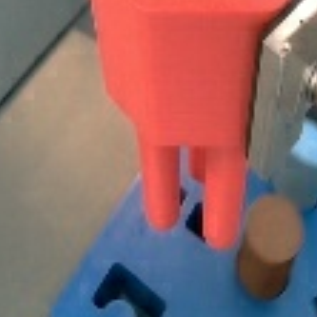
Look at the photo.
Query: Please report the distance between the lens and the brown cylinder @ [269, 249]. Answer in inches.
Result: About 11.8 inches.
Query: Please report the distance between the lens and the surface at [278, 218]. Answer in inches.
Result: About 12.2 inches.
Query: Please report the distance between the lens and the surface at [272, 127]. Answer in inches.
Result: About 4.7 inches.
Query: Please report the distance between the lens and the surface at [264, 84]. Answer in inches.
Result: About 4.4 inches.
